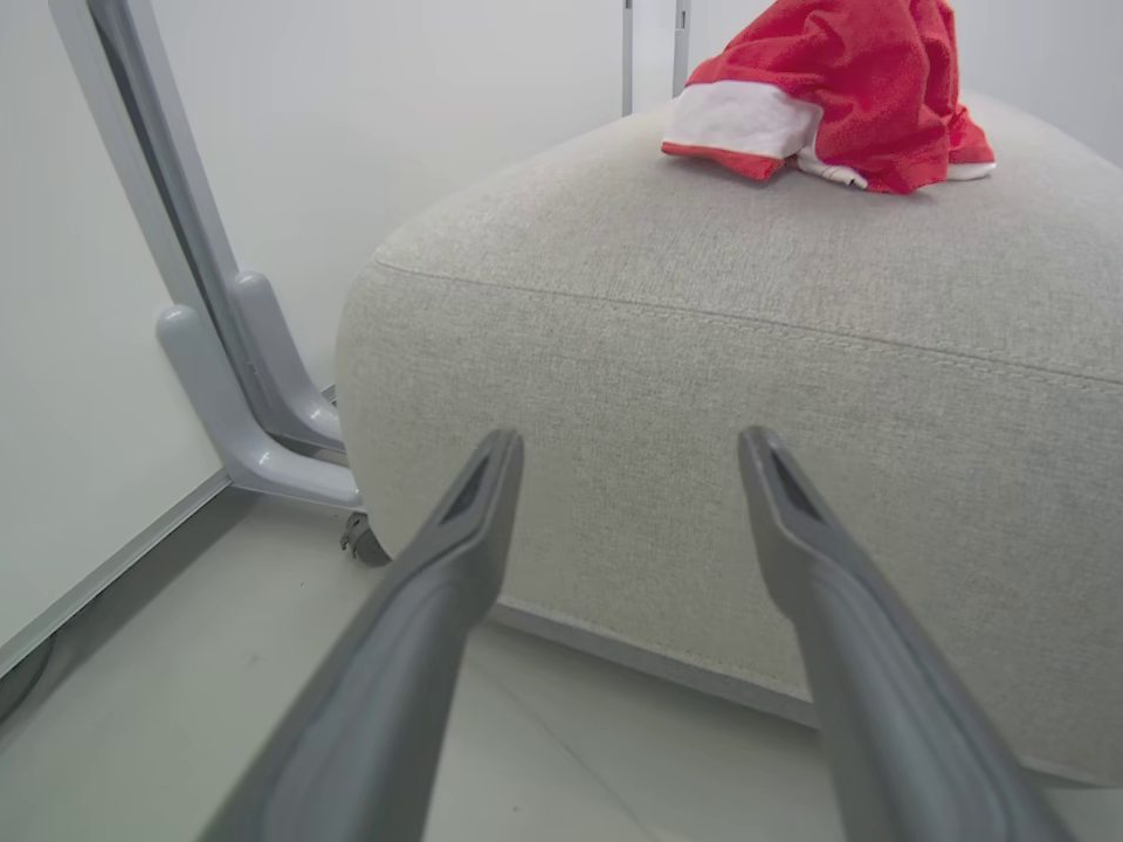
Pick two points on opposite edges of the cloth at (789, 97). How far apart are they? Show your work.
Actual span ≈ 15.6 cm
Edges: (680, 97), (958, 97)
Span in the image = 958 - 680 = 278 px
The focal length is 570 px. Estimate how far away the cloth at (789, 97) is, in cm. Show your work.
Depth = focal length * actual span / span in the image = 570 * 15.6 / 278 = 32.0 cm
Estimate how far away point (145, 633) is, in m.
0.488
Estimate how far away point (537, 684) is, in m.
0.463
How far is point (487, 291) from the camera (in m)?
0.296
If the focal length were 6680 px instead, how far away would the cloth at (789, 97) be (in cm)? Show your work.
Depth = focal length * actual span / span in the image = 6680 * 15.6 / 278 = 374.8 cm
